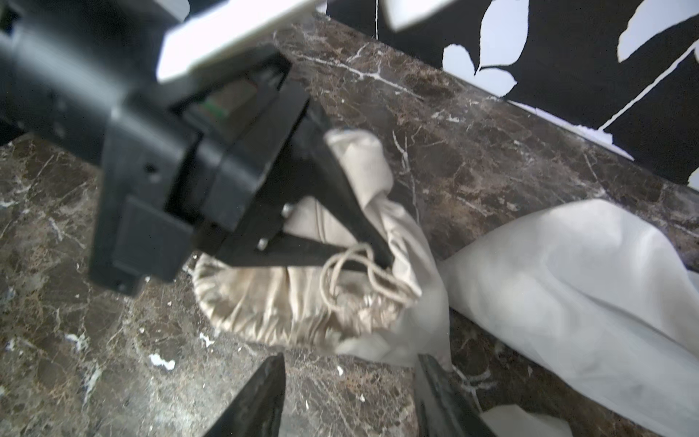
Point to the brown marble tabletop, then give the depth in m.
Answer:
(113,359), 0.249 m

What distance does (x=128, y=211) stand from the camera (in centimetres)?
5.7

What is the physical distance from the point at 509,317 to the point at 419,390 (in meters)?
0.15

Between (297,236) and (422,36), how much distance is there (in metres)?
0.52

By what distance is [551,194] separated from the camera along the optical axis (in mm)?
322

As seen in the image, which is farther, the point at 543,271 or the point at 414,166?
the point at 414,166

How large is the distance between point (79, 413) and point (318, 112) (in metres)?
0.34

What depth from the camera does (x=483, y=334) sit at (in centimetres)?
24.9

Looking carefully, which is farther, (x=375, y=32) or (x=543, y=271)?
(x=375, y=32)

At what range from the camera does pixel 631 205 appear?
0.31 meters

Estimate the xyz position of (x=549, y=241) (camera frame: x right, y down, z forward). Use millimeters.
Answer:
(161, 12, 193)

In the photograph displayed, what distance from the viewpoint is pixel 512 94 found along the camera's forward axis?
426mm

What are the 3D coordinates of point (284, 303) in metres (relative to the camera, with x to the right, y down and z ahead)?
(-0.030, 0.036, 0.121)

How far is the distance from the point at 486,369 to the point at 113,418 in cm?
35.4

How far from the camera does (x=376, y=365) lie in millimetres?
240

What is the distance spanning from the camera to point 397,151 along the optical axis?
1.187 ft

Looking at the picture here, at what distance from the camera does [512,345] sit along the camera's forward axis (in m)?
0.21

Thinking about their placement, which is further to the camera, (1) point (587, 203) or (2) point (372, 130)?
(2) point (372, 130)
